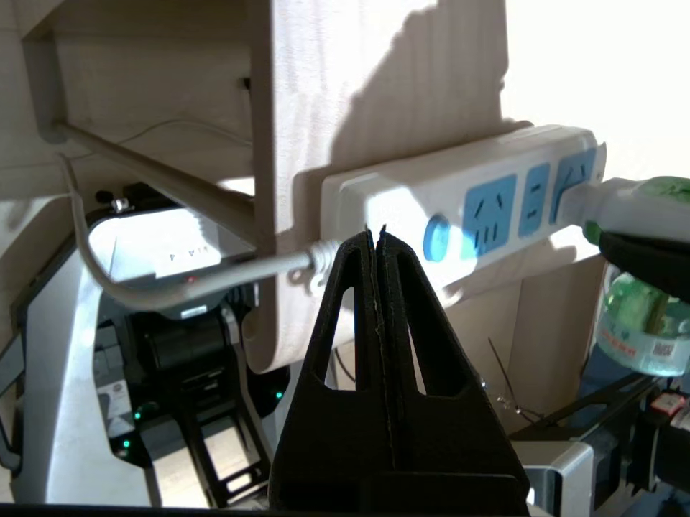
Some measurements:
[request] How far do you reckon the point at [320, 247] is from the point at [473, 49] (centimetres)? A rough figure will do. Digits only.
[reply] 13
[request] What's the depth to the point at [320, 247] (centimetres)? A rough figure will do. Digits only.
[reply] 19
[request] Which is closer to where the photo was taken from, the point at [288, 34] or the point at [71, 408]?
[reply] point at [288, 34]
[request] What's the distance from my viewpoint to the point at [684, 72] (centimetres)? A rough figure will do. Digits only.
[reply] 39
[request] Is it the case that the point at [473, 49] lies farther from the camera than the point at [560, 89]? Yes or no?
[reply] No.
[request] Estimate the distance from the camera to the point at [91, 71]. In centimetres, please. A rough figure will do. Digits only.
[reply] 78
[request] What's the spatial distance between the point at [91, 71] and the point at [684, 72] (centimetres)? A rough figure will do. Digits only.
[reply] 82
